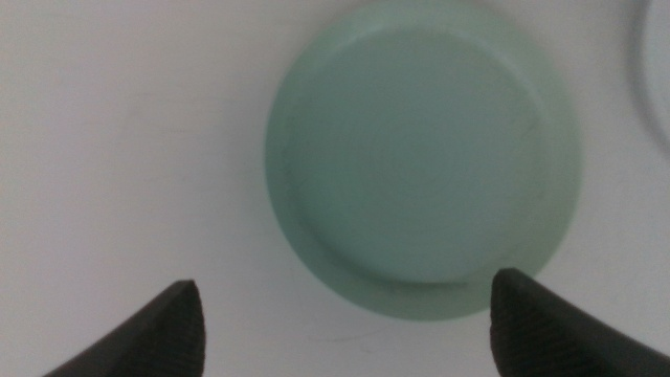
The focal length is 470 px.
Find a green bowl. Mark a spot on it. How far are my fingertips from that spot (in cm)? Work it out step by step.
Where the fingertips would meet: at (350, 312), depth ≈ 11.9 cm
Green bowl: at (421, 157), depth ≈ 27.8 cm
Ahead = object depth - fingertip depth = 27.8 - 11.9 = 15.9 cm
Right of the fingertips ≈ 4.7 cm
Down from the fingertips ≈ -4.9 cm
Total distance = √(ahead² + right² + down²) = √(15.9² + 4.7² + (-4.9)²) = 17.3 cm
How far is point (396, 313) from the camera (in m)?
0.27
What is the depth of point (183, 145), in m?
0.27
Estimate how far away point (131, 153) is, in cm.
26.6
